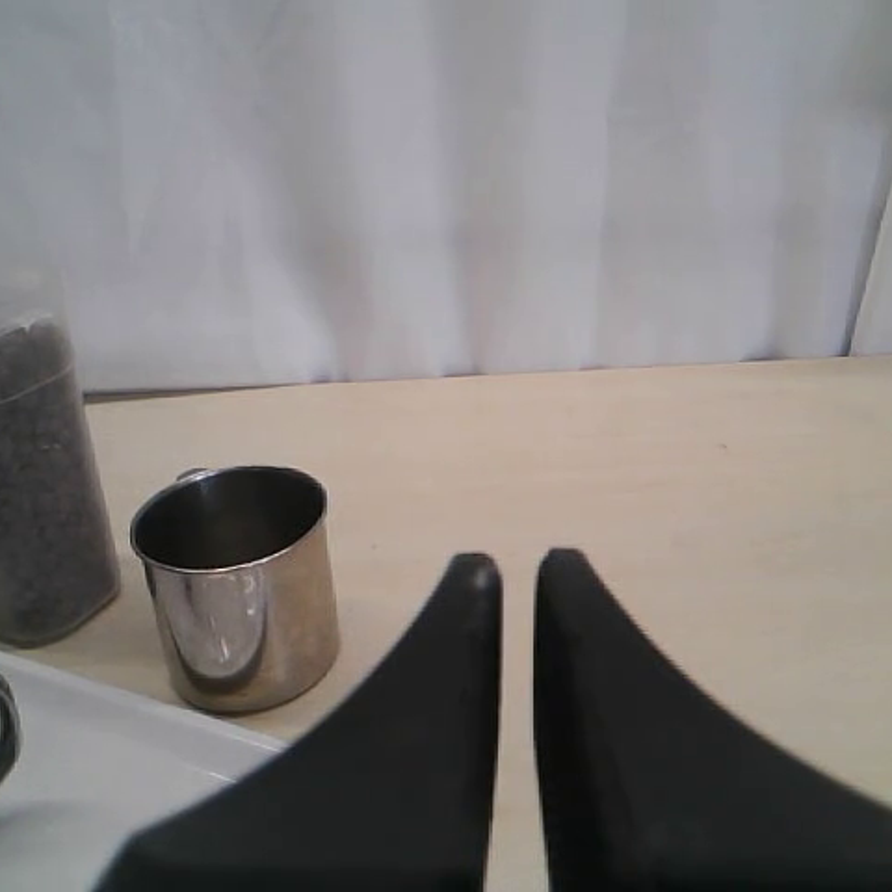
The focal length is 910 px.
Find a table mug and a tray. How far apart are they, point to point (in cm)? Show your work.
Table mug: at (231, 543), depth ≈ 44.2 cm
Tray: at (114, 760), depth ≈ 38.2 cm
Offset in the image plane ≈ 8.6 cm
Depth offset = 44.2 - 38.2 = 6.0 cm
Distance = √(offset in the image plane² + depth offset²) = √(8.6² + 6.0²) = 10.5 cm
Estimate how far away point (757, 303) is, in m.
0.722
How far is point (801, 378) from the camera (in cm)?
71.5
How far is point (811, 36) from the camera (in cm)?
62.9
